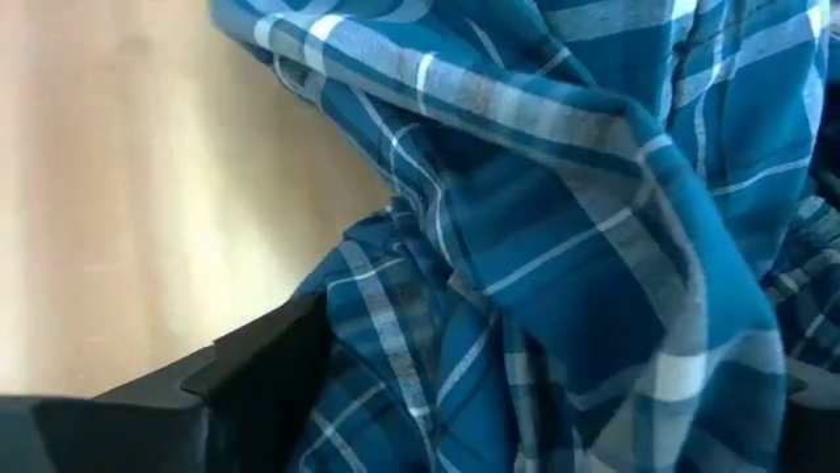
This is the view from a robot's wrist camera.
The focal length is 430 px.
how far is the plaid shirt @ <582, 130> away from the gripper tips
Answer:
56 mm, roughly.
